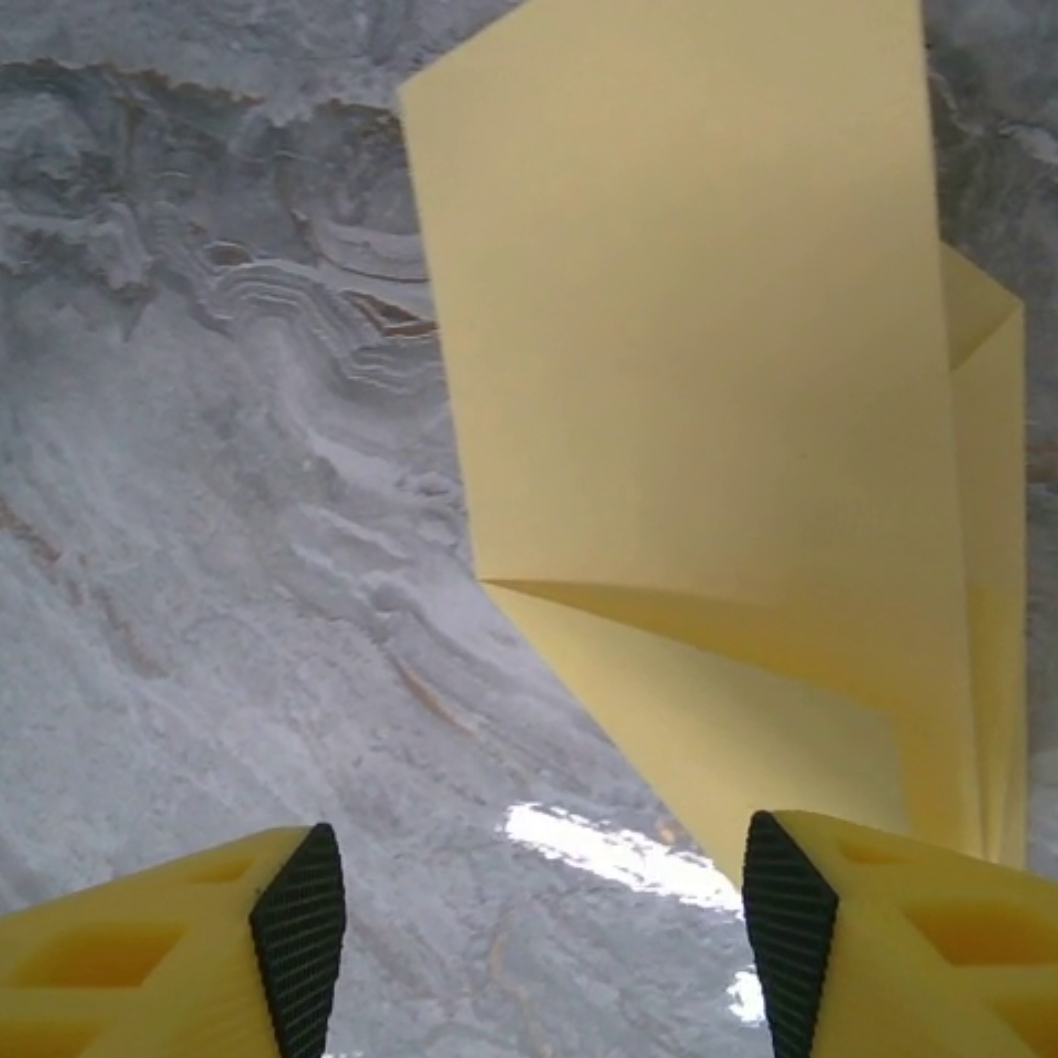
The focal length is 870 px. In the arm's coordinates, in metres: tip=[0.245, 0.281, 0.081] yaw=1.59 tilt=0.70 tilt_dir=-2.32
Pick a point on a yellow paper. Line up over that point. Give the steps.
Yellow paper: pixel (678, 211)
Spot straight below the gripper: (730, 742)
Offset right in the image ≈ -0.003 m
Offset up in the image ≈ 0.090 m
Image right, in the arm's axes = (cos(yaw), sin(yaw)) = (cos(1.59), sin(1.59)) = (-0.019, 1.000)
Image up, in the arm's axes = (-sin(yaw), cos(yaw)) = (-1.000, -0.019)
Move = offset right × image right + offset up × image up = -0.003 × (-0.019, 1.000) + 0.090 × (-1.000, -0.019) = (-0.090, -0.005) m
New position = tip + move = (0.245, 0.281) + (-0.090, -0.005) = (0.155, 0.276) m
Length of the move = √((-0.090)² + (-0.005)²) = 0.090 m
Lined up before moving (within 0.02 m)? 0.090 ≥ 0.02, so no
